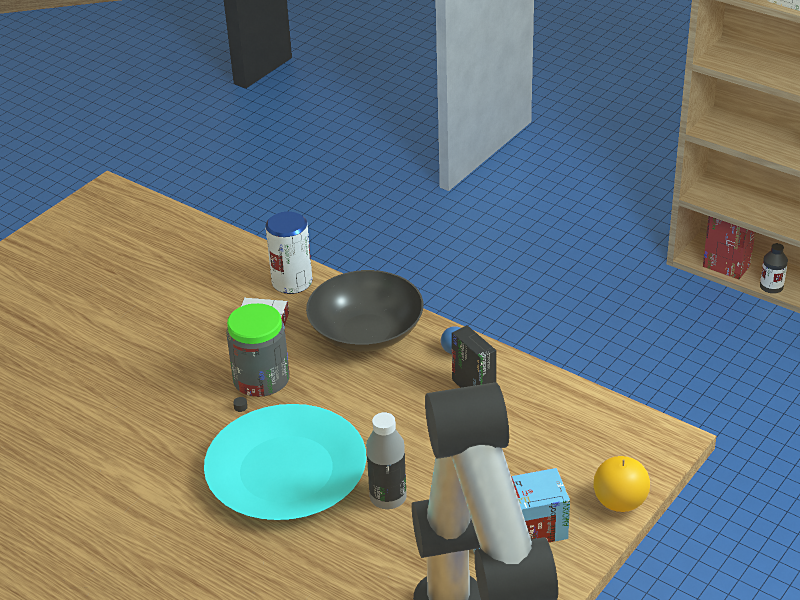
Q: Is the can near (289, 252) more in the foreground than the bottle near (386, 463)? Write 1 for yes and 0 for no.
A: 0
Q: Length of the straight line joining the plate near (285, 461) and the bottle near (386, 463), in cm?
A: 19 centimetres
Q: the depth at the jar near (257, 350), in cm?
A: 218 centimetres
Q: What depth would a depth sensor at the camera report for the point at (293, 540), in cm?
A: 202 centimetres
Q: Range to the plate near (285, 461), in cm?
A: 213 centimetres
